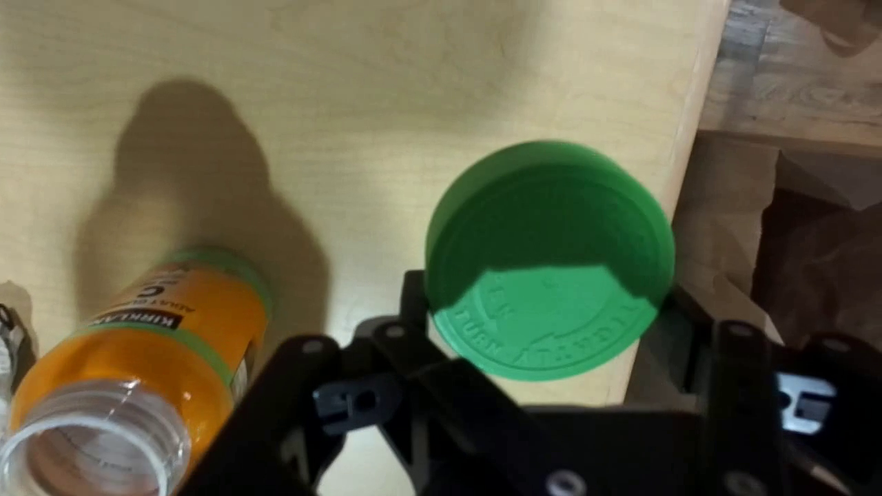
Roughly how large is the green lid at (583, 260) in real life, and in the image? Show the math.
Actual size ≈ 7.0 cm
Opposite edges: (426, 260), (673, 260)
Size in pixels = 673 - 426 = 247 px
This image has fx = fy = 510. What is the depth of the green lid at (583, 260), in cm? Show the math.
Distance from the camera = focal length · actual size / size in pixels = 510 · 7.0 / 247 = 14.5 cm
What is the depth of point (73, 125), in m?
0.331
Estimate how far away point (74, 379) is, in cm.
20.6
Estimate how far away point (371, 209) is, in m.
0.374
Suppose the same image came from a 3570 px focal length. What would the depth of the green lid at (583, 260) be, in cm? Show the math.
Distance from the camera = focal length · actual size / size in pixels = 3570 · 7.0 / 247 = 101.2 cm
